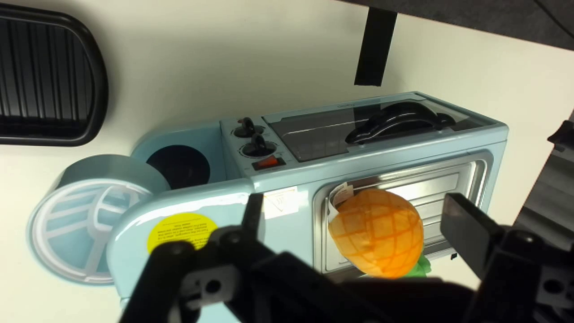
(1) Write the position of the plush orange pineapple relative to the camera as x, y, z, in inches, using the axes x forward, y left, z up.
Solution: (12.0, -3.2, -2.4)
